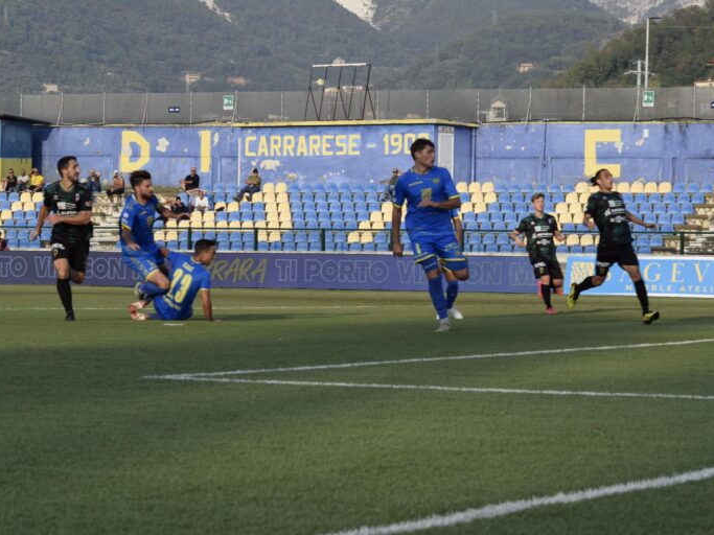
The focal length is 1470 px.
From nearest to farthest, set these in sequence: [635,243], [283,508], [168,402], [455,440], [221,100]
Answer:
[283,508]
[455,440]
[168,402]
[635,243]
[221,100]

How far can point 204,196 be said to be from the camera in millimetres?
43306

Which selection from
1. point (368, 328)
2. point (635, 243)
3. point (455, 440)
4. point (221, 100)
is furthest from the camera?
point (221, 100)

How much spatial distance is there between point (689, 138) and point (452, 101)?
8501 mm

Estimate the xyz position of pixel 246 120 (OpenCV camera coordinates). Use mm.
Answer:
(-4062, -5384, 53741)

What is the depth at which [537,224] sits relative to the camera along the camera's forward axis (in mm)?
22079

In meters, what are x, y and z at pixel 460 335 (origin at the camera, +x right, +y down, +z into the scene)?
(1.06, 0.70, 14.99)

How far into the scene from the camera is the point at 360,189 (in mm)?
44531

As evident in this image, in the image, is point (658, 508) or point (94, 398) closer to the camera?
point (658, 508)

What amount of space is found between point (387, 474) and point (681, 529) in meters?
1.46

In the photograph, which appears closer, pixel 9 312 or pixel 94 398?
pixel 94 398

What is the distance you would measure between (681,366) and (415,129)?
37.4 m

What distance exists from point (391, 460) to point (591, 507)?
1276 mm

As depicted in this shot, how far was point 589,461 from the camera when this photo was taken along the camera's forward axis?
6.70m

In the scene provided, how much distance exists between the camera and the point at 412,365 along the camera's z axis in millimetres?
11396

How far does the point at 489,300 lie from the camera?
27.9 meters

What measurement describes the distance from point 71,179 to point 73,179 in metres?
0.05

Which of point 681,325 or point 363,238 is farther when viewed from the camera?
point 363,238

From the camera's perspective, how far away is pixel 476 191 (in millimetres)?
42576

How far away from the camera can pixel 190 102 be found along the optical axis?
54440mm

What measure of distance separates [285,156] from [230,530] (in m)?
45.8

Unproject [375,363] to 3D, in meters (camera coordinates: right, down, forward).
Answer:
(0.15, 0.75, 11.54)

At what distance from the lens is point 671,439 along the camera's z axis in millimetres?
7417
